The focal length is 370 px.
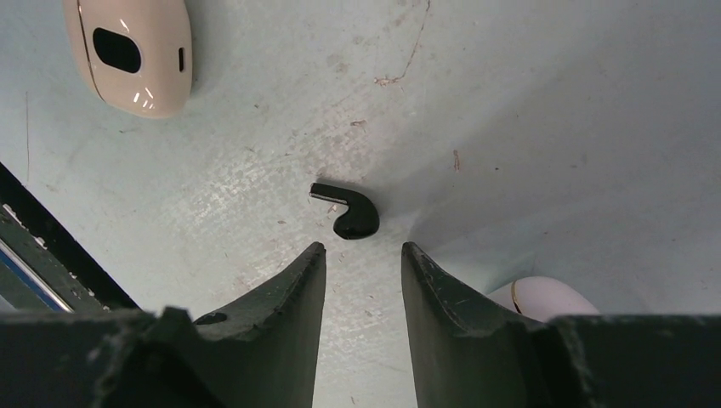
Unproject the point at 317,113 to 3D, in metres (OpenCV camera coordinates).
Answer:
(-0.017, -0.034, 0.136)

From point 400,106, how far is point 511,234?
0.199ft

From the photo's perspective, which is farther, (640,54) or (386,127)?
(386,127)

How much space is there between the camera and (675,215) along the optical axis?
4.37 inches

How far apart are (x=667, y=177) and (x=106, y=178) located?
0.810 feet

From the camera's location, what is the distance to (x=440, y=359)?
70mm

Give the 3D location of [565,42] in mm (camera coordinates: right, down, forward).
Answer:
(56, -45, 100)

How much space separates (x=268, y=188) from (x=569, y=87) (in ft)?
0.390

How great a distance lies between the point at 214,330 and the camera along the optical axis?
0.065 metres

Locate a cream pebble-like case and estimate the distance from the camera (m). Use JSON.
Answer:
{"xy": [132, 53], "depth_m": 0.123}

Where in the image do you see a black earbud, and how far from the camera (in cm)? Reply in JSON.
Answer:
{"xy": [347, 213], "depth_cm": 14.5}

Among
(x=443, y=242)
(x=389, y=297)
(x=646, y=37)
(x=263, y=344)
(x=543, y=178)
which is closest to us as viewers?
(x=263, y=344)

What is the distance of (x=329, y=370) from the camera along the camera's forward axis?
21.0 centimetres

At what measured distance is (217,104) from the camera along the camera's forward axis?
149 mm

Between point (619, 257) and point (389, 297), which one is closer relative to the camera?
point (619, 257)

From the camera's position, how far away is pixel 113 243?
0.741ft

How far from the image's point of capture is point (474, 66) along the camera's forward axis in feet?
0.363

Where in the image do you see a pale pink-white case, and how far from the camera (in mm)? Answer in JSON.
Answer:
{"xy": [544, 299], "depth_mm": 121}

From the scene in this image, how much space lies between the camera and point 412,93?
4.75 inches

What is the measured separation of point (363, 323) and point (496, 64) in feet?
0.429
